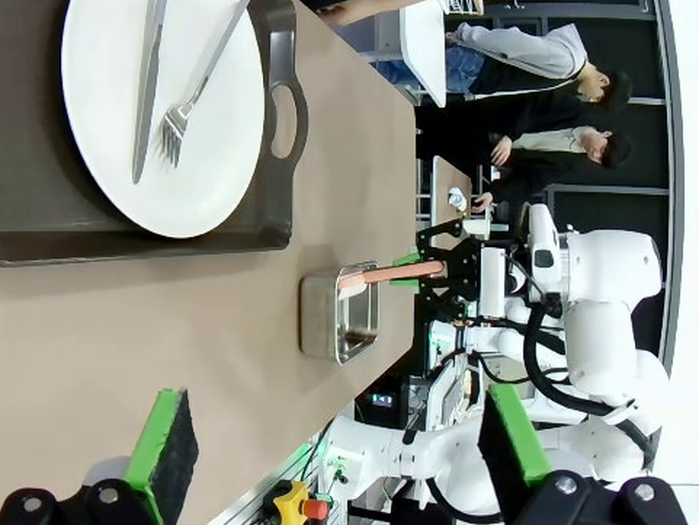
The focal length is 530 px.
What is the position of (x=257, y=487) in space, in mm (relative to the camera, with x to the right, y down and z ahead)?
(-161, 403, 874)

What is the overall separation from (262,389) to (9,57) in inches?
17.07

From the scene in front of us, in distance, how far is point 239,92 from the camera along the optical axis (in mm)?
474

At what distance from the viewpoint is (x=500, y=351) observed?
2170mm

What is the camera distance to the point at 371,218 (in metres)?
0.94

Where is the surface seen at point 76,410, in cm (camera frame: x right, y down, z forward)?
(-19.0, 10.5, 32.5)

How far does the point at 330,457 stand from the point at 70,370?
0.90 m

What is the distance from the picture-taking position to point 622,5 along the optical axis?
12.953 feet

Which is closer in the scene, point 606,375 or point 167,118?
point 167,118

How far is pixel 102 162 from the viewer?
32.1 cm

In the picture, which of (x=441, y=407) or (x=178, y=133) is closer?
(x=178, y=133)

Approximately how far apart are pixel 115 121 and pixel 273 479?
0.78 metres

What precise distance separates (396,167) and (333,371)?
0.48m

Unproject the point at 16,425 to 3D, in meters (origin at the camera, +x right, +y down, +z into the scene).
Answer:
(-0.208, 0.104, 0.275)

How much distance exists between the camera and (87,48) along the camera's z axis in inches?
11.68

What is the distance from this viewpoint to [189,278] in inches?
17.73

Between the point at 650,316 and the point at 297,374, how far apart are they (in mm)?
4621

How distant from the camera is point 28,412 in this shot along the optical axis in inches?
11.20

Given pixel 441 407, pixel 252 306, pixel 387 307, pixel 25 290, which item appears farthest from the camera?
pixel 441 407

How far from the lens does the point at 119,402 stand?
1.204 ft

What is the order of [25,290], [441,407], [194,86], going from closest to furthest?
[25,290], [194,86], [441,407]

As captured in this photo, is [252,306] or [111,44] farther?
[252,306]

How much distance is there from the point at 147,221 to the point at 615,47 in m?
4.90
